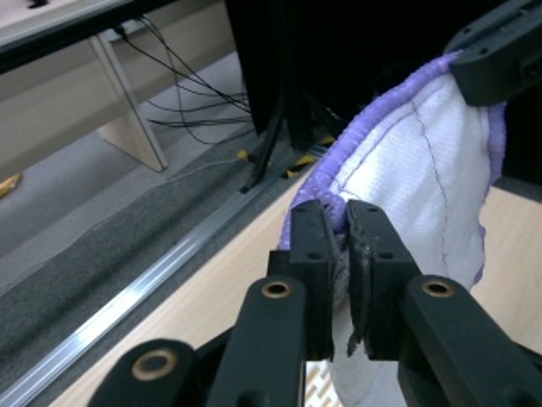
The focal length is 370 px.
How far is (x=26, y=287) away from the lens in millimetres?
1385

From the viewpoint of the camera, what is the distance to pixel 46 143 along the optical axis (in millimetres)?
1384

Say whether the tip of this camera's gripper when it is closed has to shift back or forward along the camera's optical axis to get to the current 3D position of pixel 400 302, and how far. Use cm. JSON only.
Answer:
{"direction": "back", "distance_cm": 4.3}

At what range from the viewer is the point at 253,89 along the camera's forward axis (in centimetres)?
144.1

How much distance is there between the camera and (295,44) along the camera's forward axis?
4.278 ft

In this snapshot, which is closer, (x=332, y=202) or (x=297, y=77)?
(x=332, y=202)

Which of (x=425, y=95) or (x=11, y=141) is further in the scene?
(x=11, y=141)

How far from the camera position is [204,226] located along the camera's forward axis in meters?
1.431

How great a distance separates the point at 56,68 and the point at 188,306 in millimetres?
1192

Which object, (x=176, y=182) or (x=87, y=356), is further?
(x=176, y=182)

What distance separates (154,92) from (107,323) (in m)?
0.925

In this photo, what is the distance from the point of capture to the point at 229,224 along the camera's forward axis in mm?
1434

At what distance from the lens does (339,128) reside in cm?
145.7

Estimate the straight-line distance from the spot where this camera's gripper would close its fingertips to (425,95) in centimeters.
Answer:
6.8

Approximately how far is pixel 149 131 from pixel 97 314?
774 mm

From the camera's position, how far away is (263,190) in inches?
60.04

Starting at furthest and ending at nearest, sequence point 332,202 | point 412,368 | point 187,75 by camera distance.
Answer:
point 187,75, point 332,202, point 412,368

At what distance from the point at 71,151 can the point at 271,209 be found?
1.802 metres

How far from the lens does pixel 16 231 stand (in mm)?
1621

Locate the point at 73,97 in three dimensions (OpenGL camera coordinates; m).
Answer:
(-0.703, 0.380, -1.382)

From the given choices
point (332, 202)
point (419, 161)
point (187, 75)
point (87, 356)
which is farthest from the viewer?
point (187, 75)

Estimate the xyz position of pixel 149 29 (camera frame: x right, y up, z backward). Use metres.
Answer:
(-0.454, 0.658, -1.433)

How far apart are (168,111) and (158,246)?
0.982m

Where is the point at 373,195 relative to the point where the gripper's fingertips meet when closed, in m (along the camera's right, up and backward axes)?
(0.013, 0.010, -0.005)

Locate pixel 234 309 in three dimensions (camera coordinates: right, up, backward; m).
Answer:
(-0.042, -0.127, -0.446)

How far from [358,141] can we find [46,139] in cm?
151.4

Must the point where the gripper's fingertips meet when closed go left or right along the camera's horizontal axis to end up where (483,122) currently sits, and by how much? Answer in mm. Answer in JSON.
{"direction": "right", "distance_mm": 67}
